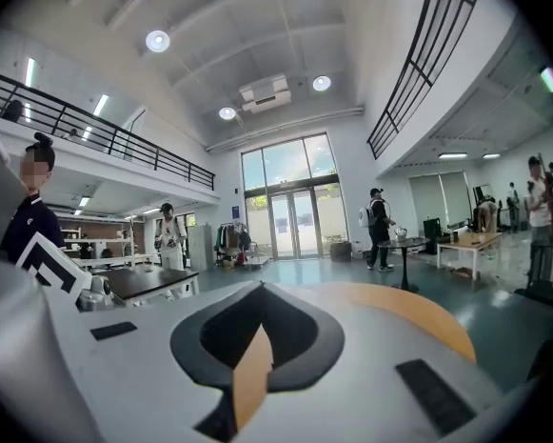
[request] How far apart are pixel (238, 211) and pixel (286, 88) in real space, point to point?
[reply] 12.8 ft.
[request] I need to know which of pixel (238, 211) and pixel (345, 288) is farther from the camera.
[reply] Pixel (238, 211).
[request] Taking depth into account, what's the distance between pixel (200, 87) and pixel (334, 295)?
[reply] 17.2 ft.
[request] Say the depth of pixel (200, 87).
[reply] 9.1 ft.
